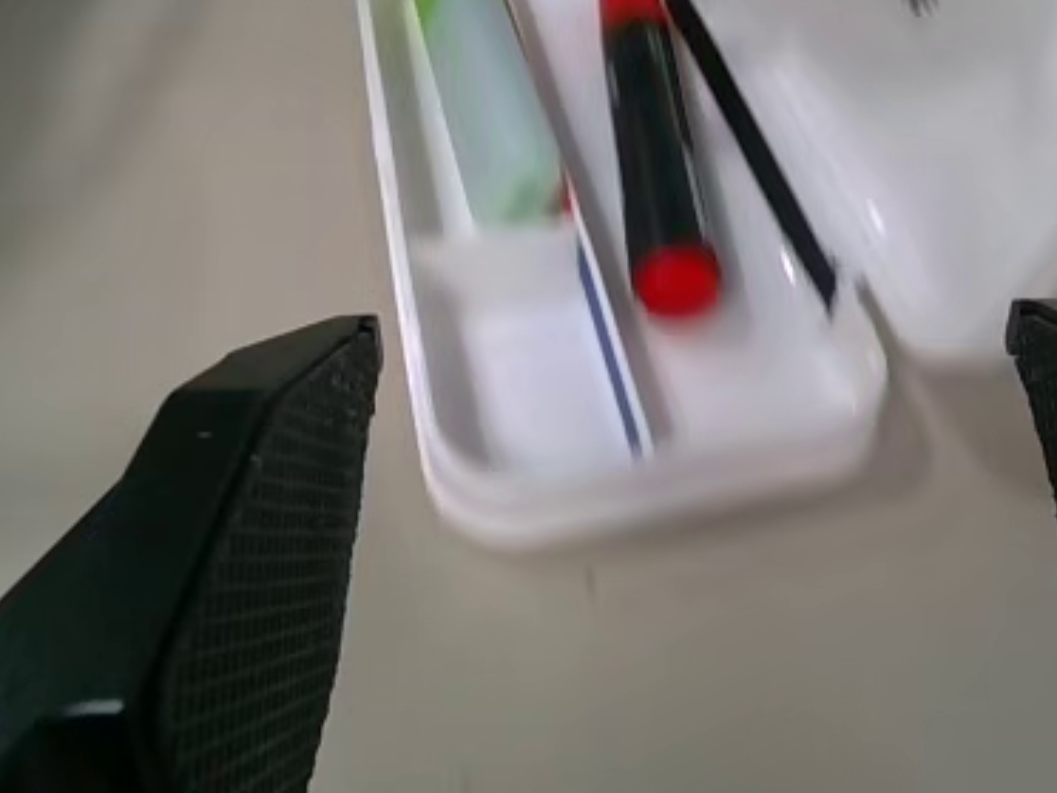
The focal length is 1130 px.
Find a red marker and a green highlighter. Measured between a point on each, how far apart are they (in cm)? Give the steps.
Red marker: at (671, 257), depth: about 21.6 cm
Green highlighter: at (501, 137), depth: about 24.5 cm
Offset across the image: about 4.4 cm
Depth offset = 24.5 - 21.6 = 2.9 cm
Distance = sqrt(offset across the image^2 + depth offset^2) = sqrt(4.4^2 + 2.9^2) = 5.3 cm
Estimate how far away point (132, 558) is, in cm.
6.3
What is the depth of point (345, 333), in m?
0.096
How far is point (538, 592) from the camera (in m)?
0.186
